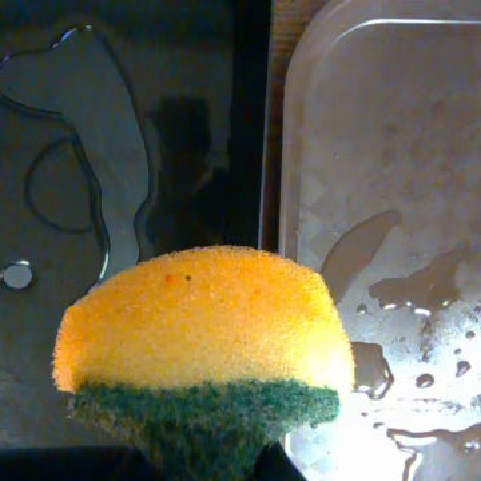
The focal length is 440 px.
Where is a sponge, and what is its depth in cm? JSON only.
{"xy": [202, 362], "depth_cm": 7.4}
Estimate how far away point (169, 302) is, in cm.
7.6
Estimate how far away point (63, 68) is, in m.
0.19
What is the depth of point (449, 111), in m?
0.20
